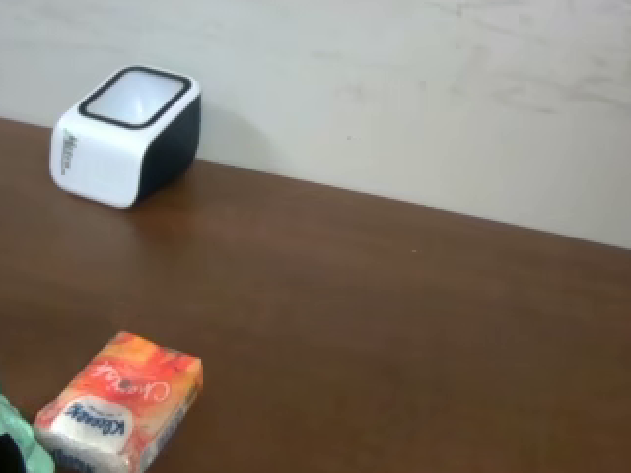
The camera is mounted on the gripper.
**Question:** I need the width of the orange packet.
a) 3.1 inches
b) 10.8 inches
c) 5.8 inches
**Answer:** a

